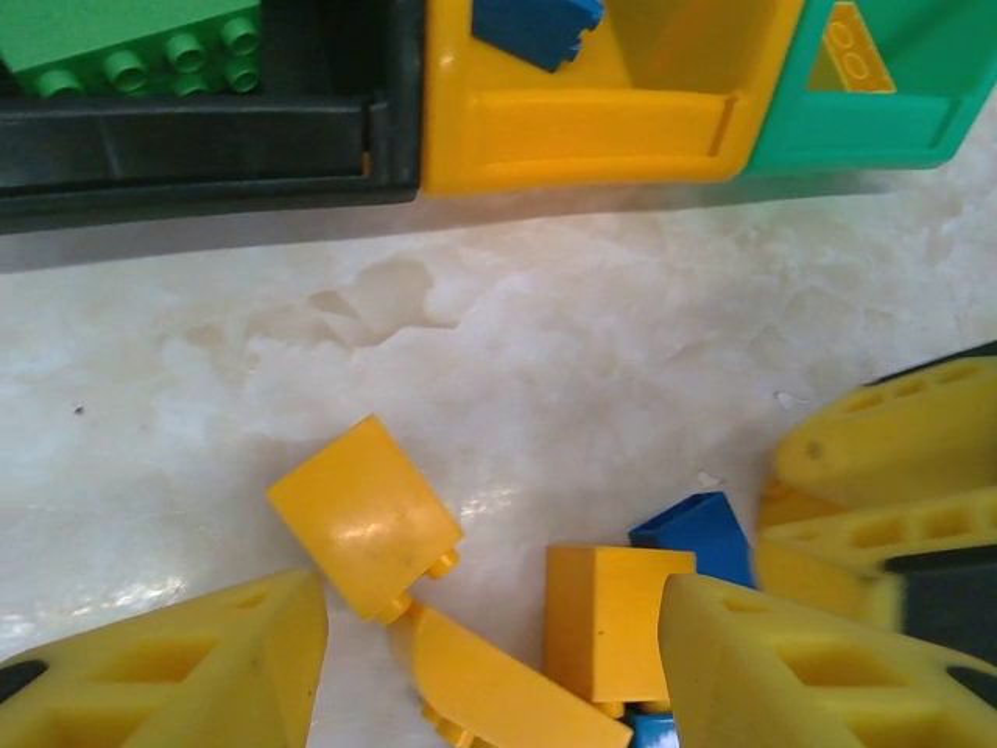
(1) Would a rightward motion of the gripper carry it away from the blue lego at <701, 525>?
Solution: No.
(2) To place the green lego at <64, 47> at the orange bin at <662, 97>, which direction across the image would it travel, left or right?
Solution: right
(3) For reaching the orange bin at <662, 97>, does the blue lego at <701, 525> go up or down in the picture?
Solution: up
